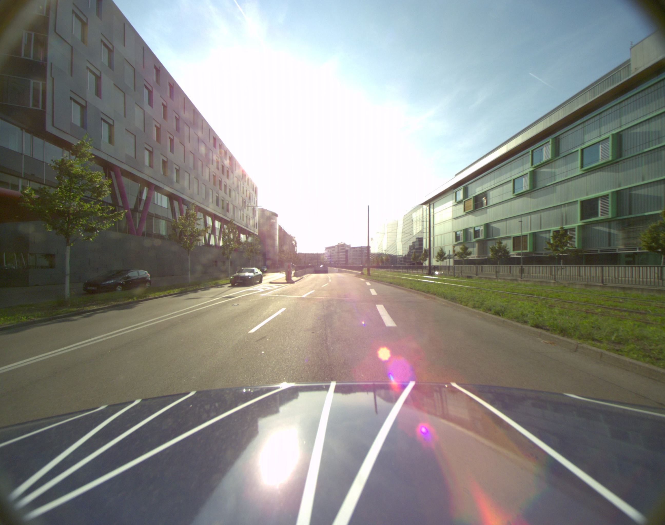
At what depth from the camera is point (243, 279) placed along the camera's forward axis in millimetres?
18990

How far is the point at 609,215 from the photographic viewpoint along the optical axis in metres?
29.8

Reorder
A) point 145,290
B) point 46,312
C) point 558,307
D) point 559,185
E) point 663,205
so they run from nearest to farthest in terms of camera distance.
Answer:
point 558,307
point 46,312
point 145,290
point 663,205
point 559,185

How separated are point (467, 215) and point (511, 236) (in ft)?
49.7

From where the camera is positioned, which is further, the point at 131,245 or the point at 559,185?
the point at 559,185

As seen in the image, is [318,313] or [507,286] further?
[507,286]

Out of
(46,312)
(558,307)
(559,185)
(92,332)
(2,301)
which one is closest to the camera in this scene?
(92,332)

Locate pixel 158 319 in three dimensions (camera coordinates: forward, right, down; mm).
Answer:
(7540, -5673, 1760)

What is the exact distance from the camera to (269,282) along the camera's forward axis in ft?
75.3

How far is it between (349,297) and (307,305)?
6.26ft

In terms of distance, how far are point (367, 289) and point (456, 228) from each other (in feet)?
194

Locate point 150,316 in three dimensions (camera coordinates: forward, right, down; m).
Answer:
(8.01, -6.28, 1.77)

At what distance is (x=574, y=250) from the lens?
1183 inches

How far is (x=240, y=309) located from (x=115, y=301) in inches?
284

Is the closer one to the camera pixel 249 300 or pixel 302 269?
pixel 249 300

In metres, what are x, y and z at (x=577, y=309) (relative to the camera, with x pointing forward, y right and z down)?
(7.52, 7.86, 1.42)

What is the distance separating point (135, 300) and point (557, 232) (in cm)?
4444

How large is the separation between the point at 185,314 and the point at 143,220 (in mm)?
26720

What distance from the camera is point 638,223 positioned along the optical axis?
89.0ft

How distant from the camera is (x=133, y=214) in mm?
27107

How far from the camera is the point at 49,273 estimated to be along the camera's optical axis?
58.5 ft

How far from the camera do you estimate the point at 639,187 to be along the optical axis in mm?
27122

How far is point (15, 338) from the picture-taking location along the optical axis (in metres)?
5.75
